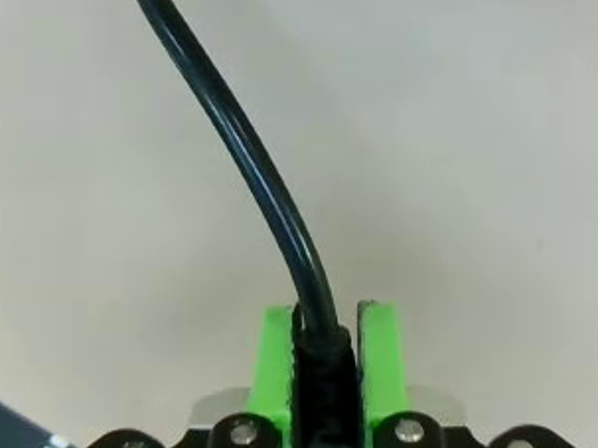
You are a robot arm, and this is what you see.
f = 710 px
Determine whether the spot at (512, 149) is positioned at a distance of less than 50 cm from the camera. Yes or no?

Yes.

What distance is the spot at (149, 34) from the camera at (centimetres)?

26.9 cm.

how far apart the spot at (512, 149) and the spot at (439, 271)
(Unit: centimetres)

5.6 cm.

How far is the spot at (204, 147) from where the picture was taken (centimetres)?

27.6 cm.

How much distance lies between the spot at (149, 34) and the spot at (204, 147), point to point (centimetres)?

5.0 cm.

